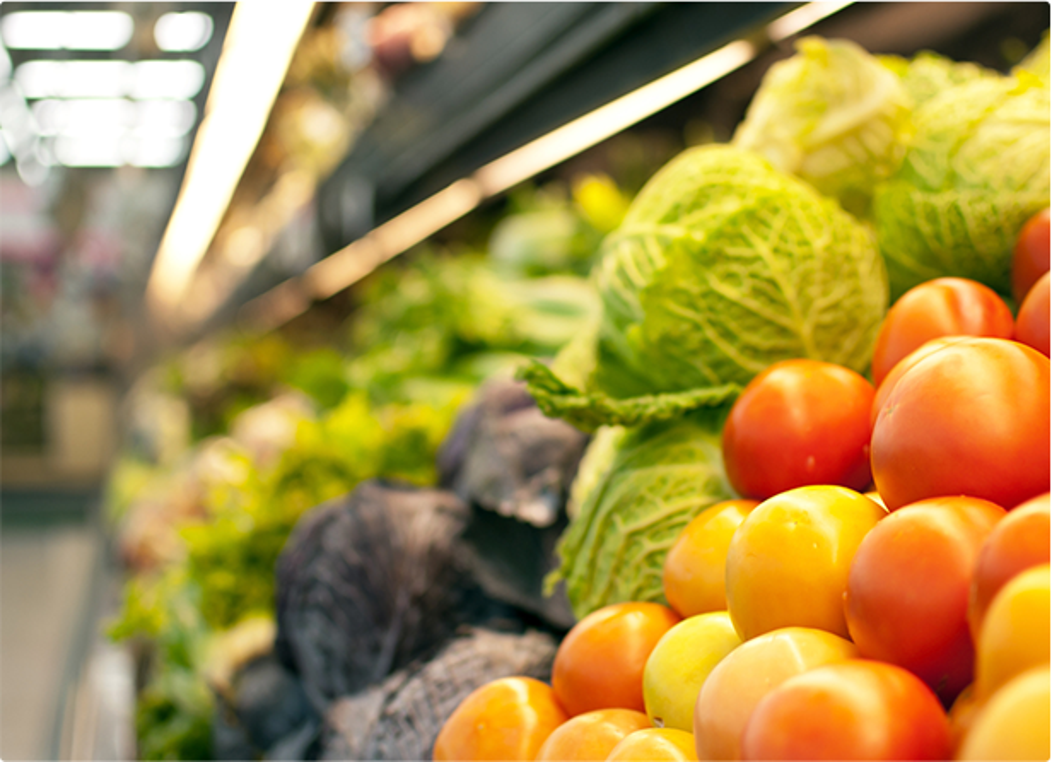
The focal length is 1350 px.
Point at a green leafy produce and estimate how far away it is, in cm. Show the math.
Location: (721, 289)
Edges: (533, 392), (854, 221)
Size in pixels = sqrt((854 - 533)**2 + (392 - 221)**2) = 364 px
True size ~ 21.3 cm
Distance from the camera = focal length * true size / size in pixels = 1350 * 21.3 / 364 = 79.0 cm
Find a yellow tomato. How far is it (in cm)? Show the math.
Location: (796, 559)
Edges: (738, 633), (853, 491)
Size in pixels = sqrt((853 - 738)**2 + (633 - 491)**2) = 183 px
True size ~ 7.7 cm
Distance from the camera = focal length * true size / size in pixels = 1350 * 7.7 / 183 = 56.8 cm
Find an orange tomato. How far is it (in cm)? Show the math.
Location: (938, 320)
Edges: (873, 349), (999, 298)
Size in pixels = sqrt((999 - 873)**2 + (349 - 298)**2) = 136 px
True size ~ 6.9 cm
Distance from the camera = focal length * true size / size in pixels = 1350 * 6.9 / 136 = 68.5 cm
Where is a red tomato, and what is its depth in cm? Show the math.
Location: (921, 590)
Edges: (907, 668), (936, 499)
Size in pixels = sqrt((936 - 907)**2 + (668 - 499)**2) = 171 px
True size ~ 6.5 cm
Distance from the camera = focal length * true size / size in pixels = 1350 * 6.5 / 171 = 51.3 cm
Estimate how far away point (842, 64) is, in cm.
90.3
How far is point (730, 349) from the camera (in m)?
0.79
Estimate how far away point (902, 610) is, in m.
0.51
